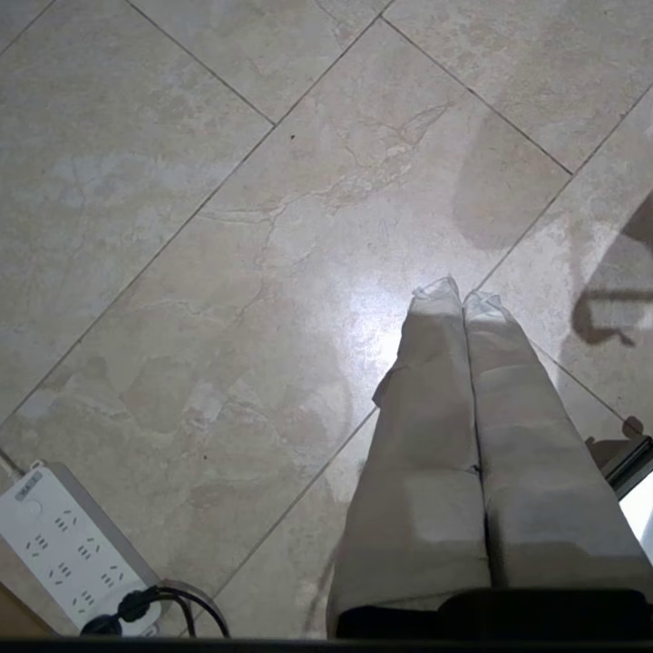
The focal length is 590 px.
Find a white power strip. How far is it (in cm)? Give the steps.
Position in the image: (53, 524)
Endpoints: (18, 482), (118, 603)
Size in the image = sqrt((118 - 18)^2 + (603 - 482)^2) = 157 px
Real size ≈ 19.0 cm
Distance = focal length * real size / size in the image = 590 * 19.0 / 157 = 71.4 cm
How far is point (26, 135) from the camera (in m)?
0.754
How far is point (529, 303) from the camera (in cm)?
74.9
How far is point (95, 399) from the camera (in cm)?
73.0
